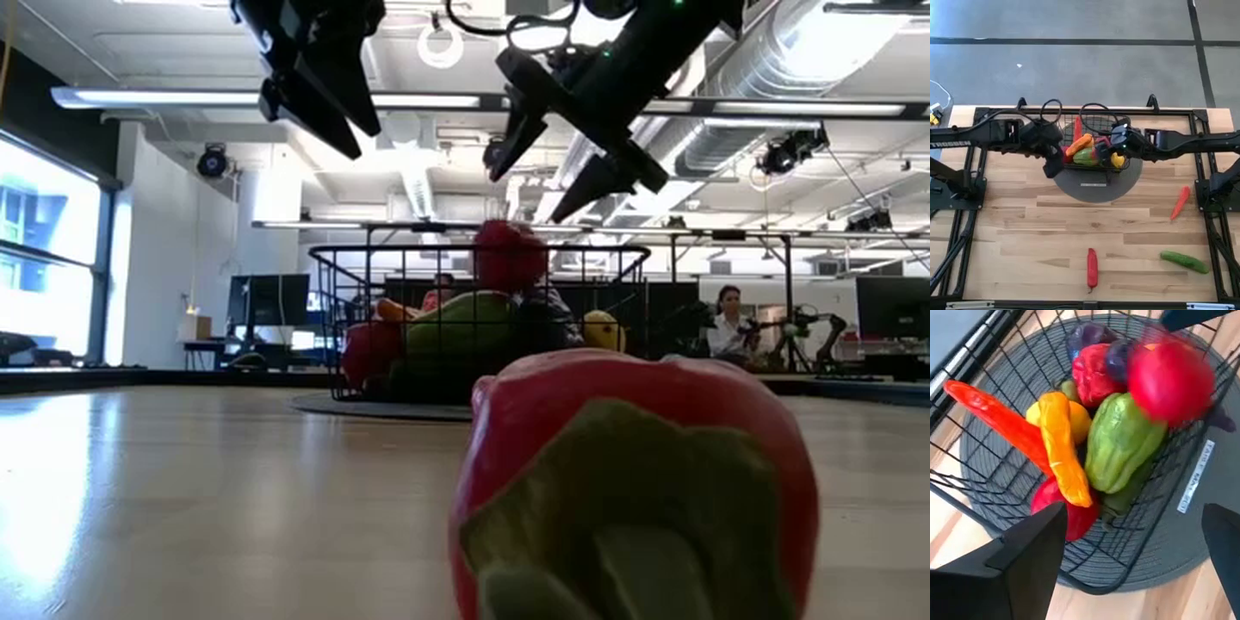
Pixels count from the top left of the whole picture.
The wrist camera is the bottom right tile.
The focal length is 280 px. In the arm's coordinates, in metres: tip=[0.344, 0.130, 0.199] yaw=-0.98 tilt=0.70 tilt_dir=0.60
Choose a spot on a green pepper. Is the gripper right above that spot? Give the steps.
Green pepper: pixel (1122, 439)
Spot straight below the gripper: (1128, 550)
Error right in the picture ≈ -0.006 m
Error up in the picture ≈ 0.090 m
Picture right, in the arm's axes = (cos(yaw), sin(yaw)) = (cos(-0.98), sin(-0.98)) = (0.557, -0.830)
Picture up, in the arm's axes = (-sin(yaw), cos(yaw)) = (0.830, 0.557)
Move = error right * picture right + error up * picture up = -0.006 * (0.557, -0.830) + 0.090 * (0.830, 0.557) = (0.071, 0.055) m
Goal = tip + move = (0.344, 0.130) + (0.071, 0.055) = (0.415, 0.185) m
Distance to move = sqrt(0.071^2 + 0.055^2) = 0.090 m
Lined up (within 0.02 m)? 0.090 >= 0.02, so no
